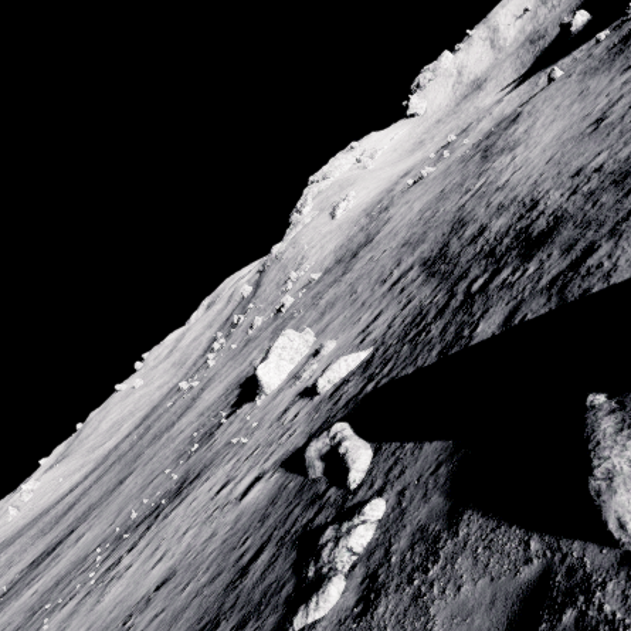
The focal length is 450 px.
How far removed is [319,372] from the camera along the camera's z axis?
2452cm

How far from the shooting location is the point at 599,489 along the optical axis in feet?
16.8

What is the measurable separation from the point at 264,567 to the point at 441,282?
1504cm

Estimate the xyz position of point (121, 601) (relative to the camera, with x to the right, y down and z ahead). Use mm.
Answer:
(-7648, 11309, 16865)

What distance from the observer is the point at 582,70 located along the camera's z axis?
45.1 metres

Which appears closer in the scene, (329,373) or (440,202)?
(329,373)

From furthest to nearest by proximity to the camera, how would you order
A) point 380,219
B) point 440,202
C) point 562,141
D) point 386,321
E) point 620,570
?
point 380,219, point 440,202, point 562,141, point 386,321, point 620,570

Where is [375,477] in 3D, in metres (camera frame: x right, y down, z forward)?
(1.44, 3.93, 10.49)

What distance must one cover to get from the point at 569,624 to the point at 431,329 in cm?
1284

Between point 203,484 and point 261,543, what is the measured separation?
36.5 ft

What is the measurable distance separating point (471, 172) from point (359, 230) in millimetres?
36218

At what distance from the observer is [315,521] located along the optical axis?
1095 centimetres

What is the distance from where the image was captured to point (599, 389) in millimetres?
6522

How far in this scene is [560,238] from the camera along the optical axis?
14620 mm

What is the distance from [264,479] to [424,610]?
1168cm

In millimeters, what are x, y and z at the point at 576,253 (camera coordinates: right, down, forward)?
(7235, -1660, 12622)

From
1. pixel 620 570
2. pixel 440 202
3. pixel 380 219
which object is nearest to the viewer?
pixel 620 570

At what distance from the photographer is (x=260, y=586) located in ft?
33.9

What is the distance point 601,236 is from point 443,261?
509 inches

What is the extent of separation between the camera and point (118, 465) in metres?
56.4

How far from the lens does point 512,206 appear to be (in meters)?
23.9

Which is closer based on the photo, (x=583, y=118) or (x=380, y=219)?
(x=583, y=118)

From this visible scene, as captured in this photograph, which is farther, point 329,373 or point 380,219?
point 380,219
